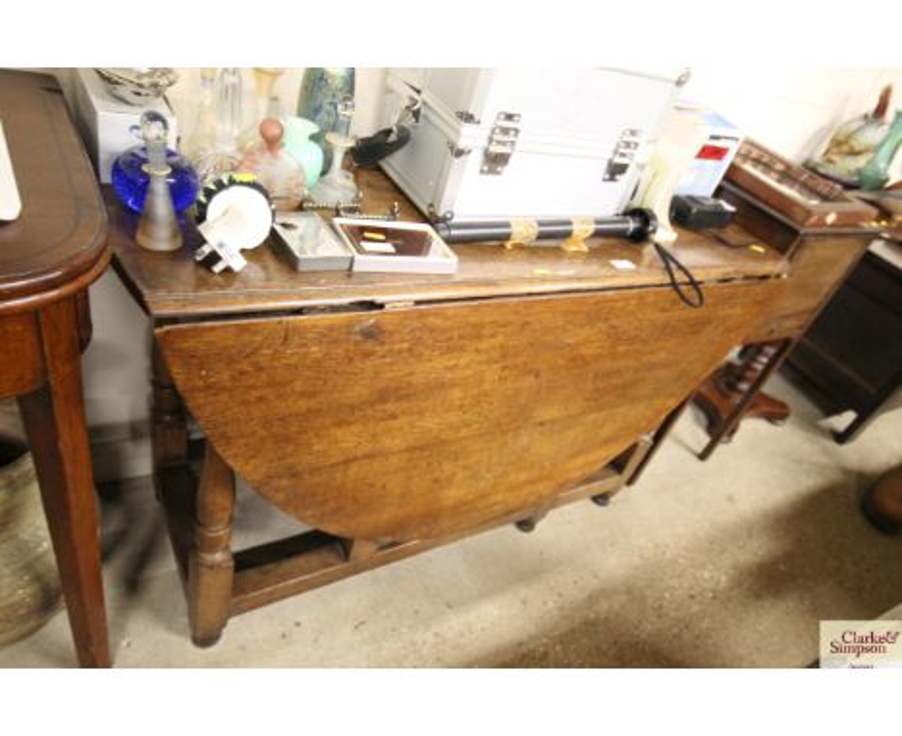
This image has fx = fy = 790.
* **deeper of point (x=760, y=602) and the metal case latch at (x=502, y=143):** point (x=760, y=602)
* **camera-to-cardboard box at (x=110, y=122) distance:** 98.1 cm
* **camera depth of the white box at (x=525, y=139):** 114.9 cm
* **farther item, the glass vase at (x=139, y=180) vs point (x=477, y=239):** point (x=477, y=239)
* **line length the white box at (x=525, y=139) to the cardboard box at (x=110, y=122):** 56.0 cm
* **sensor-to-point (x=806, y=619) distance:** 170.6 cm
